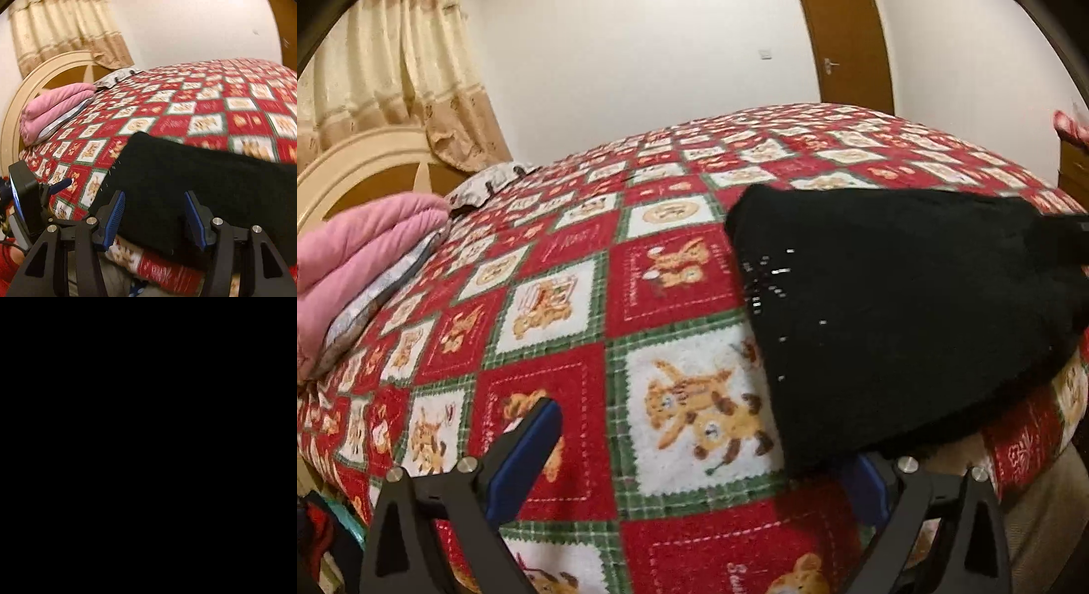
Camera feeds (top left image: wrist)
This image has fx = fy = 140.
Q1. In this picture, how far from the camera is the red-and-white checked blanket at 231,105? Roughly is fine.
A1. roughly 0.31 m

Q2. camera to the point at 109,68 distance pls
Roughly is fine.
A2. roughly 1.46 m

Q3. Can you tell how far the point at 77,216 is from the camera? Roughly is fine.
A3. roughly 0.23 m

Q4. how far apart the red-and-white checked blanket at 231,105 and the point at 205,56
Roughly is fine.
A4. roughly 2.08 m

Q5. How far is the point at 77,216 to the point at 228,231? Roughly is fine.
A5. roughly 0.27 m

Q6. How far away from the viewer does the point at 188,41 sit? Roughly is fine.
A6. roughly 1.67 m

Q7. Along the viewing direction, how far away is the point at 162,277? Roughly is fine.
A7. roughly 0.12 m

